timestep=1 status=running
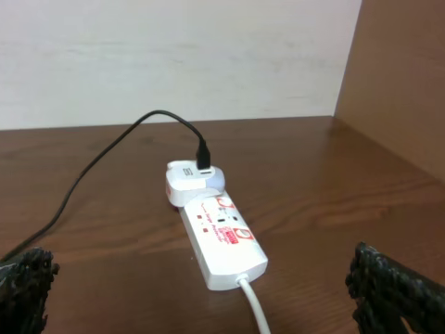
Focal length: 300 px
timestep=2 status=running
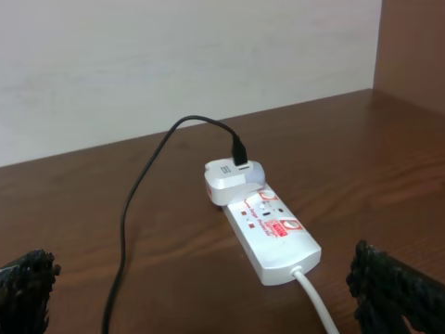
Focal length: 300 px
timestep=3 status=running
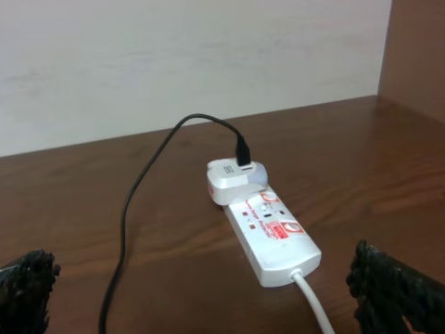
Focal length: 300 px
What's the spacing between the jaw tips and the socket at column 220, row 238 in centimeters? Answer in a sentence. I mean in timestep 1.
The distance separating the socket at column 220, row 238 from the fingertips is 20.6 cm.
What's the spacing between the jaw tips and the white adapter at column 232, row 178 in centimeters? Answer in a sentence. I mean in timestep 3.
The distance from the fingertips to the white adapter at column 232, row 178 is 25.4 cm.
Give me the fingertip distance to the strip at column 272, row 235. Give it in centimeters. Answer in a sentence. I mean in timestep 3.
The strip at column 272, row 235 sits 22.3 cm from the gripper's fingertips.
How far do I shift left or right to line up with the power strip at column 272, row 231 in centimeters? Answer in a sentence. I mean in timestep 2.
The arm's lateral step to align the jaws with the power strip at column 272, row 231 is 7.8 cm right.
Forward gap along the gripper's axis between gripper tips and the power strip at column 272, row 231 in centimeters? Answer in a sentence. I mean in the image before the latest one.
The forward offset of the power strip at column 272, row 231 from the gripper's fingertips along the gripper's axis is 17.7 cm.
